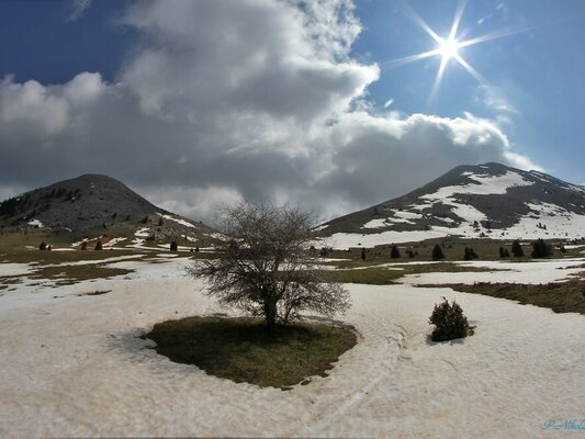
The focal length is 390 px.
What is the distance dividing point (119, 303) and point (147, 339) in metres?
11.7

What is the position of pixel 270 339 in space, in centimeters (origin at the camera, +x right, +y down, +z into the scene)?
(-135, 742, 2398)

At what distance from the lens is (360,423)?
13491 millimetres

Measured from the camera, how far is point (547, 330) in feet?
74.2

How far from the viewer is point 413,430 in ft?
42.1

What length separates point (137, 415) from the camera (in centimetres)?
1339

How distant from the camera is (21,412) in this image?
13486mm

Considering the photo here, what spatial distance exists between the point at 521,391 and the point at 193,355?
15.2m

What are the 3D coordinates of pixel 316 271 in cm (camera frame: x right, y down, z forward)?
(157, 341, 2532)

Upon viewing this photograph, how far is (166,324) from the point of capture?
90.0ft

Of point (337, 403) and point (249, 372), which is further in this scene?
point (249, 372)

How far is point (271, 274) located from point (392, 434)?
13.3 meters

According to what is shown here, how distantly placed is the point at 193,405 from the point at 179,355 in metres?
6.63

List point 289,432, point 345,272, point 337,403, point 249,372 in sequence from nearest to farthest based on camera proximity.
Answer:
point 289,432
point 337,403
point 249,372
point 345,272

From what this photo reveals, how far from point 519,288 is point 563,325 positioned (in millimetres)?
14580

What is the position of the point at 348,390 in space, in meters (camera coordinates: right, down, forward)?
(2.37, 7.24, 16.48)

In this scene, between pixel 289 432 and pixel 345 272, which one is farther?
pixel 345 272

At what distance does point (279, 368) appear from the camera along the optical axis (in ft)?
63.2

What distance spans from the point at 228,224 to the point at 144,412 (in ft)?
44.2

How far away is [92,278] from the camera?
167ft

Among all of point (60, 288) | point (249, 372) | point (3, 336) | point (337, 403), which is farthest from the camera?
point (60, 288)

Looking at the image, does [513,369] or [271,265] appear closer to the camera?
[513,369]

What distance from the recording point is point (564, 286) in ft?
113
